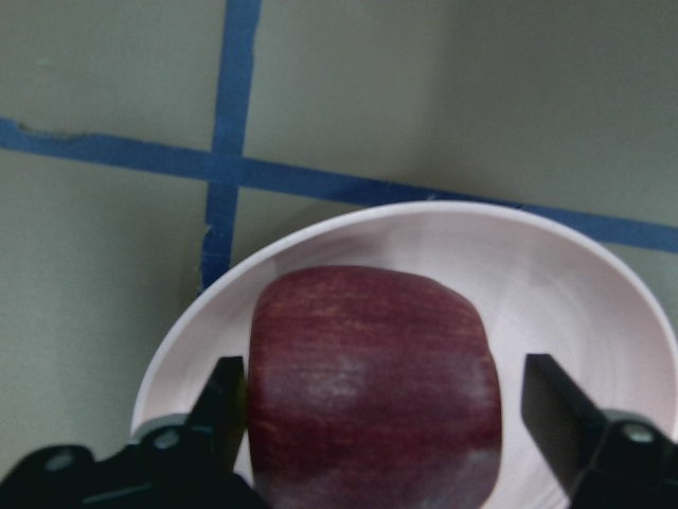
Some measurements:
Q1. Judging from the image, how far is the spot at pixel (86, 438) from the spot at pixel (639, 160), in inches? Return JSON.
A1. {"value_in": 9}

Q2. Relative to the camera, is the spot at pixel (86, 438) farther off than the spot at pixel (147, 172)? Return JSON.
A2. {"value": true}

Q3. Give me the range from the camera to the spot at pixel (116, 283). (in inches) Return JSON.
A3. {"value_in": 7}

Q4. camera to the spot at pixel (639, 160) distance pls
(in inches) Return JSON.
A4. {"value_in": 7}

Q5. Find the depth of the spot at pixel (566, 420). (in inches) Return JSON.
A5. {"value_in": 5}

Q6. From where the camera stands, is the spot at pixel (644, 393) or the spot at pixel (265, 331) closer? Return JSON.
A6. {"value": "spot at pixel (265, 331)"}

